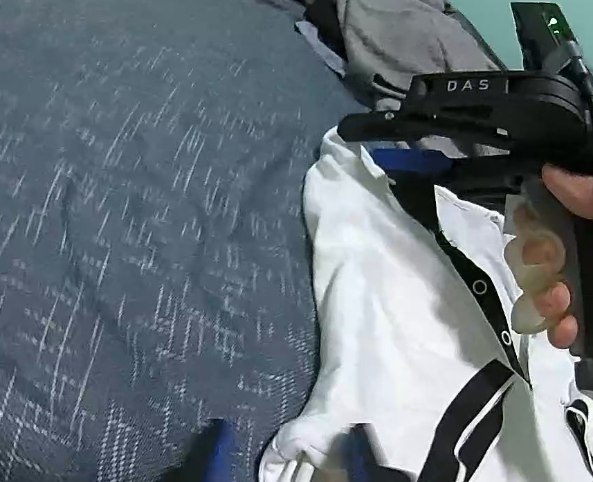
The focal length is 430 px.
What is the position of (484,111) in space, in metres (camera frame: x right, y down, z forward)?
(0.087, -0.064, 0.182)

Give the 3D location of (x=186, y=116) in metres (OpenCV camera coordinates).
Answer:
(-0.056, -0.067, 0.213)

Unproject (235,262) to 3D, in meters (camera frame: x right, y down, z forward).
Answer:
(-0.024, 0.008, 0.165)

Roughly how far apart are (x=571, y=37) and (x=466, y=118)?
0.085 m

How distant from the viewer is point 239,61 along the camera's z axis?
12.24 inches

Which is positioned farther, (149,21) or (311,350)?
(149,21)

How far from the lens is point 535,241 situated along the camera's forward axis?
0.587 feet

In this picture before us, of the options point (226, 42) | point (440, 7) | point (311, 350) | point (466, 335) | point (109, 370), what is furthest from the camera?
point (440, 7)

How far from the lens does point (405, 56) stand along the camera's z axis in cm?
47.8

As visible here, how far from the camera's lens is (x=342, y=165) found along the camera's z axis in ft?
0.856

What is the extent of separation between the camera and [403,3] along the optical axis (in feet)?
1.770

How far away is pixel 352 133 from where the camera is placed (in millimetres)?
253

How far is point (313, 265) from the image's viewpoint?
0.639 feet

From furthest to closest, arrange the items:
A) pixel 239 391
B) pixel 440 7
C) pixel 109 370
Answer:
pixel 440 7
pixel 239 391
pixel 109 370

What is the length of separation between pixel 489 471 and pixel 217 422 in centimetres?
15.4

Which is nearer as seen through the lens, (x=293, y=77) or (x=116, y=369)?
(x=116, y=369)

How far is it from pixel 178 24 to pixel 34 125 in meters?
0.197

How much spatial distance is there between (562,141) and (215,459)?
18.9 centimetres

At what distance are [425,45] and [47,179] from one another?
0.491 m

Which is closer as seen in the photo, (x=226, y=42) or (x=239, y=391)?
(x=239, y=391)

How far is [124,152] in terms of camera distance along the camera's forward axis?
16.6cm

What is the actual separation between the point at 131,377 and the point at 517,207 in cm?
19.5

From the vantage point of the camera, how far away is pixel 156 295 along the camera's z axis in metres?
0.132
